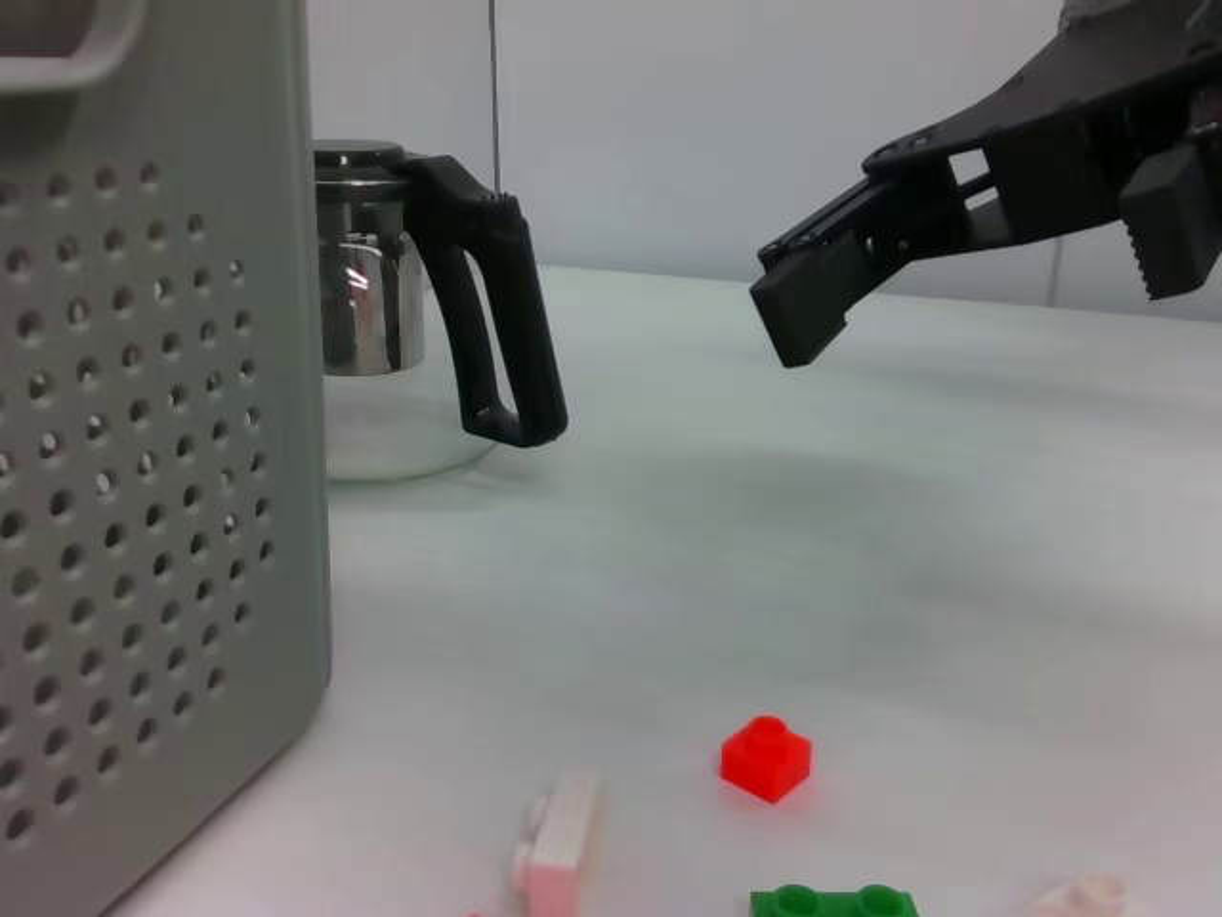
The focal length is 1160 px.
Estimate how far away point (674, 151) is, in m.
0.806
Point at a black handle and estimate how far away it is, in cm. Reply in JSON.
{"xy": [455, 218], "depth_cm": 40.8}
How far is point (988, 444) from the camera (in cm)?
50.1
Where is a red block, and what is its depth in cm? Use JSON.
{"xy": [766, 759], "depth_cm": 27.1}
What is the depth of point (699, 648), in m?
0.336
